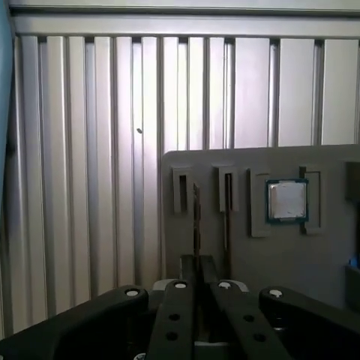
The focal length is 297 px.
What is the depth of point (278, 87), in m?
0.256
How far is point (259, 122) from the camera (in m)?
0.258
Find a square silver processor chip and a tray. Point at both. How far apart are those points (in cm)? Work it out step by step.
Square silver processor chip: at (286, 201), depth ~ 24.5 cm
Tray: at (234, 248), depth ~ 25.7 cm
Difference in the image plane ~ 5.9 cm
Depth difference = 25.7 - 24.5 = 1.2 cm
Distance = sqrt(difference in the image plane**2 + depth difference**2) = sqrt(5.9**2 + 1.2**2) = 6.0 cm
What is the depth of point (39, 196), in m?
0.258
